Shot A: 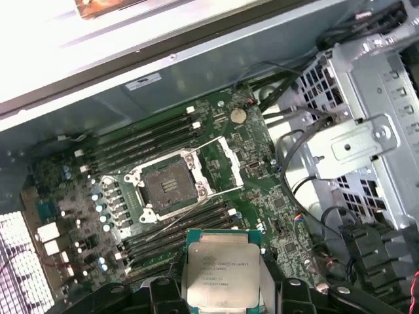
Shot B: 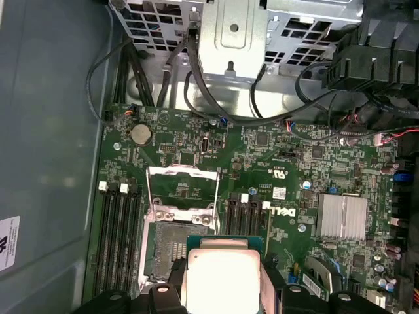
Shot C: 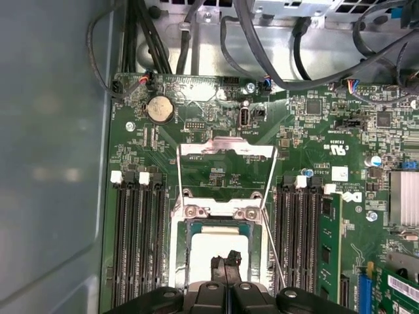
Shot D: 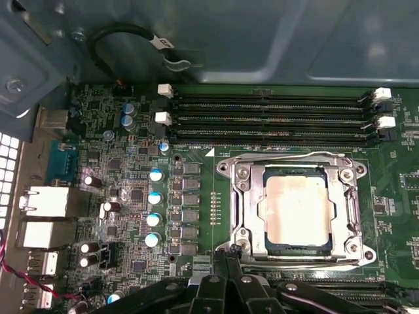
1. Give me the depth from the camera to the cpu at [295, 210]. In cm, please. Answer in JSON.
{"answer_cm": 16.6}
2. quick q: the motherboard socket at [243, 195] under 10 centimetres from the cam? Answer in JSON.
{"answer": false}
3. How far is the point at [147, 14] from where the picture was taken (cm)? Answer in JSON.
{"answer_cm": 13.4}
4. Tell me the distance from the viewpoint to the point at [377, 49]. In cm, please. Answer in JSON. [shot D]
{"answer_cm": 15.4}
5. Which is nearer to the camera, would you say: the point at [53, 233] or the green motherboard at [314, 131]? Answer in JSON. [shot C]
{"answer": "point at [53, 233]"}
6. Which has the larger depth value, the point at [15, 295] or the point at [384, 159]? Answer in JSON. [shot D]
{"answer": "point at [384, 159]"}
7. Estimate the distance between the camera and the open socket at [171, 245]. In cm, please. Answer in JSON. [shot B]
{"answer_cm": 25.8}
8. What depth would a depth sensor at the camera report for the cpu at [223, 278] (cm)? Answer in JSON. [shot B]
{"answer_cm": 14.9}
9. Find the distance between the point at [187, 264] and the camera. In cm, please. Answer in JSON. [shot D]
{"answer_cm": 16.7}
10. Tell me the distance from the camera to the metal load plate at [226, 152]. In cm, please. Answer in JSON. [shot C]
{"answer_cm": 20.4}
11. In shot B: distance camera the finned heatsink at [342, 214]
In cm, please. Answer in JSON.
{"answer_cm": 25.3}
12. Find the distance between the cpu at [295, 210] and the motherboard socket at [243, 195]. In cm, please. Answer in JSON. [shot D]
{"answer_cm": 3.4}
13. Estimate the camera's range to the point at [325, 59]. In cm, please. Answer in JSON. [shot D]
{"answer_cm": 16.5}
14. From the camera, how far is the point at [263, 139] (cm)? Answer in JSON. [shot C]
{"answer_cm": 20.9}
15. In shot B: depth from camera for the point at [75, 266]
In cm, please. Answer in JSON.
{"answer_cm": 24.1}
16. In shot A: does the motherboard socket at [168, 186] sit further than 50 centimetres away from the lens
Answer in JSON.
{"answer": false}
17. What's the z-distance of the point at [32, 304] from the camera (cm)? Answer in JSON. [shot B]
{"answer_cm": 18.2}
